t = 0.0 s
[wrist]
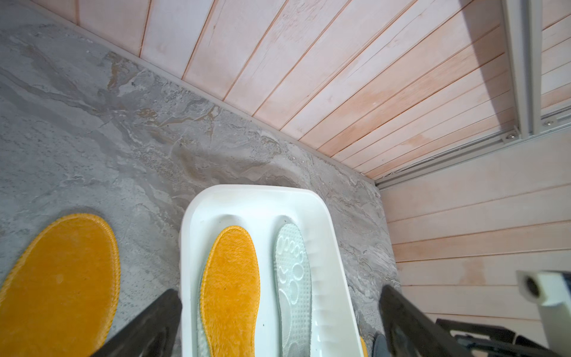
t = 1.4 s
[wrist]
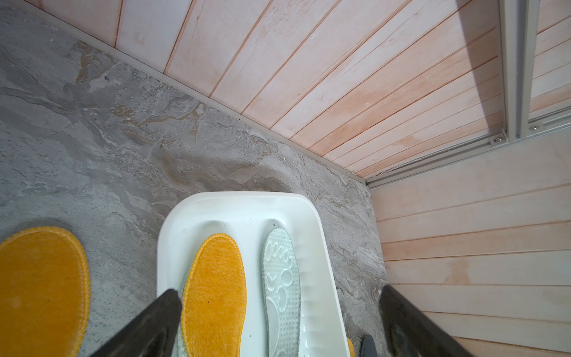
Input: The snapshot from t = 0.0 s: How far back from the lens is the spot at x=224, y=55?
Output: Approximately 12.6 in.
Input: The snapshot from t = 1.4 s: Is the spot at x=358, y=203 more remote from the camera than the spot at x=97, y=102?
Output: yes
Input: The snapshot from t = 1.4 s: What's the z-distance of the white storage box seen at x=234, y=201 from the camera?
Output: Roughly 9.9 in from the viewpoint.
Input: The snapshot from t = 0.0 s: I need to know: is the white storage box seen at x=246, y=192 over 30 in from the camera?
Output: no
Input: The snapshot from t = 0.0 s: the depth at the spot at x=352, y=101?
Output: The depth is 16.5 in.
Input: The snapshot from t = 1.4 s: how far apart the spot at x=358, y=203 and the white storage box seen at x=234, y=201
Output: Best guess: 18.3 in.
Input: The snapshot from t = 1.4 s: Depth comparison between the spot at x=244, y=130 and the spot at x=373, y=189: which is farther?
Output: the spot at x=373, y=189
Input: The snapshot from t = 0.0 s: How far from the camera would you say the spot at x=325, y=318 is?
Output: Estimated at 12.9 in.
